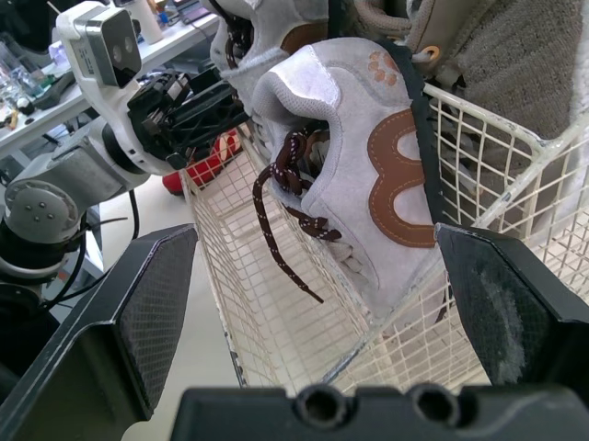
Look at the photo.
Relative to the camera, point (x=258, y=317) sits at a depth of 33.8 cm.
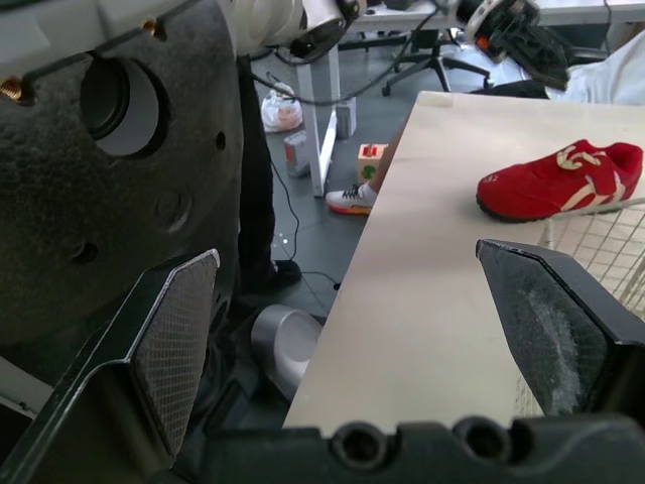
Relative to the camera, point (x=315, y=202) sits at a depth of 161.6 cm.
